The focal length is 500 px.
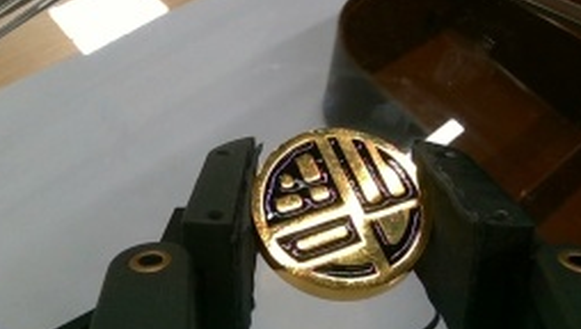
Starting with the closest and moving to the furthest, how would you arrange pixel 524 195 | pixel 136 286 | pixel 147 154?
pixel 136 286 < pixel 524 195 < pixel 147 154

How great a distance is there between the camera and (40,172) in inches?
10.13

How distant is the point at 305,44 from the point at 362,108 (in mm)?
64

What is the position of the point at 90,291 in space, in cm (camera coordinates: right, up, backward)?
(-9.1, -5.8, -22.7)

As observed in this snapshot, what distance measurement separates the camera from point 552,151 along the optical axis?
286 mm

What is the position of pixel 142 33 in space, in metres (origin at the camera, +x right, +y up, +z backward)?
(-0.095, 0.085, -0.317)

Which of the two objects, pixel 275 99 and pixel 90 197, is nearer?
pixel 90 197

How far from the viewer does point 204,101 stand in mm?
289

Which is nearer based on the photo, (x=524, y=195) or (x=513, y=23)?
(x=524, y=195)

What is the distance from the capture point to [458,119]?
29.4 cm

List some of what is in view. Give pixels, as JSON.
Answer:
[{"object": "round gold coin", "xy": [337, 215]}]

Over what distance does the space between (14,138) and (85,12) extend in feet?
0.345

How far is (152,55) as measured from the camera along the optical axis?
30.7 cm

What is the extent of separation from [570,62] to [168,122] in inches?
9.13

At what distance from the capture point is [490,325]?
0.074m

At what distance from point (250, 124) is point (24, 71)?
14.2 cm

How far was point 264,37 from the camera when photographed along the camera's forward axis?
32.2 cm

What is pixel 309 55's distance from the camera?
0.315 meters
